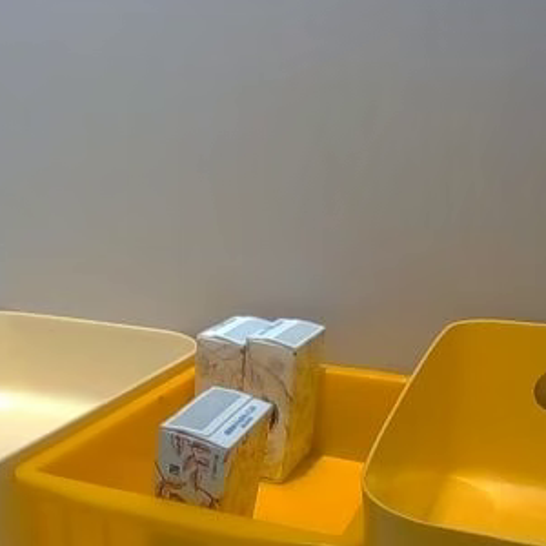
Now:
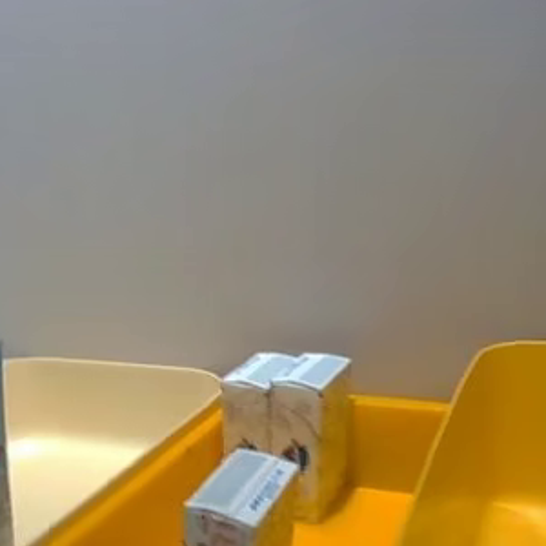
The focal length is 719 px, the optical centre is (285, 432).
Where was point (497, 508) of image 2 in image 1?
[455, 481]
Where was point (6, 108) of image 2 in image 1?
[3, 56]
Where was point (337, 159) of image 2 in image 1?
[327, 131]
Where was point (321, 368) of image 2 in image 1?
[295, 331]
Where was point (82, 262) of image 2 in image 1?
[66, 217]
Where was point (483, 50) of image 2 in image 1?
[473, 36]
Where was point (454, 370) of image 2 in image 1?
[423, 345]
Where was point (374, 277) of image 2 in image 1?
[353, 249]
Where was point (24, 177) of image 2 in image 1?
[15, 127]
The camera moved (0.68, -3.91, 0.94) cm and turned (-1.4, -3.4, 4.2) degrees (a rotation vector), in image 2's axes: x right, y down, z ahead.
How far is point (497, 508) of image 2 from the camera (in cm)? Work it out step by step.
Match in image 1: (455, 481)
Lens distortion: small
With the camera's turn undone = (455, 481) rotated by (1.4, 3.4, -4.2) degrees = (503, 450)
Parallax in y = 450 - 508 = -58 px
Pixels from centre = 450 - 432 = 18 px
Depth = (focal length * move down - pixels from centre * move ahead) / parallax = (719 * (-3.91) - 18 * 0.94) / (-58) = (-2811.29 - 16.92) / (-58) = -2828.21 / (-58) = 48.8 cm
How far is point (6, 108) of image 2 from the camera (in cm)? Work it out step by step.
Match in image 1: (3, 56)
Lens distortion: too large to triangulate
Depth by eye: about 53.8 cm
